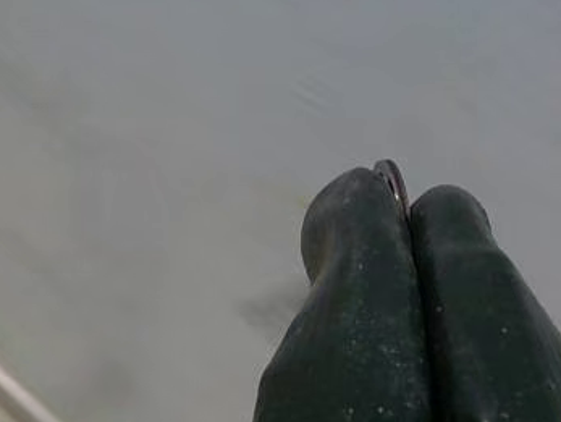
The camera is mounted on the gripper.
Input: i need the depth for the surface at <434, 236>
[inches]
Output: 3.2 in
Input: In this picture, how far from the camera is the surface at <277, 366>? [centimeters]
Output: 6.5 cm
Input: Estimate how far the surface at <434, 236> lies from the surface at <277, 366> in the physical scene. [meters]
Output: 0.028 m
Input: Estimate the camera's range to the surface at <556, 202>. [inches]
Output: 10.0 in
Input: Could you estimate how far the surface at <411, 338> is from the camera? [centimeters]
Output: 6.4 cm
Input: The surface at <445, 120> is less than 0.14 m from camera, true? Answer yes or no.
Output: no
